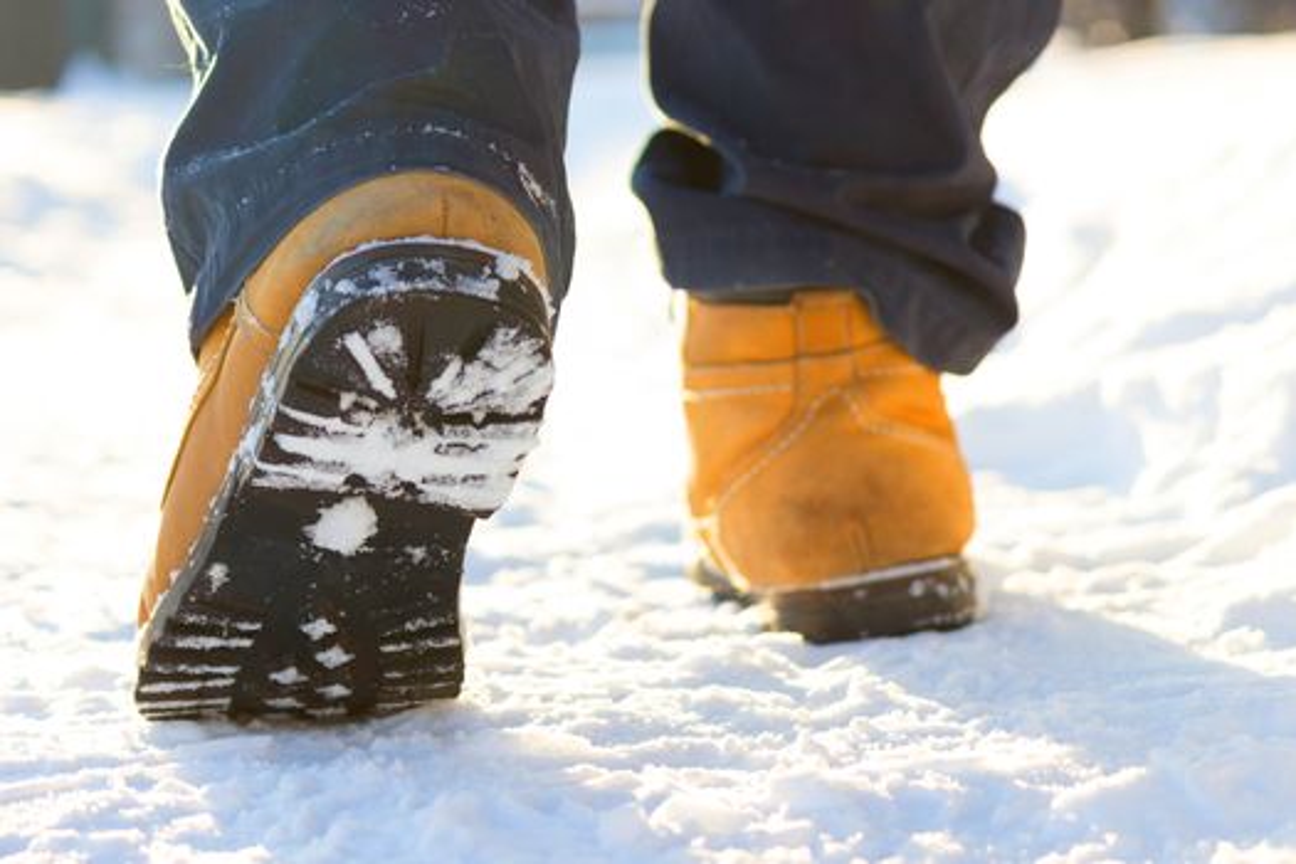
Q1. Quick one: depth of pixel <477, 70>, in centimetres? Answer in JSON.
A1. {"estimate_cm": 99.4}

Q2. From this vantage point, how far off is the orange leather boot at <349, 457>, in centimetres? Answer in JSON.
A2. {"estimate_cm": 95.5}

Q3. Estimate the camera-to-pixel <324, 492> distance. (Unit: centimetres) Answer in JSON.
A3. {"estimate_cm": 96.4}

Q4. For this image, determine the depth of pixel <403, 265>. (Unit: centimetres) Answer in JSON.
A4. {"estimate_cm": 94.1}

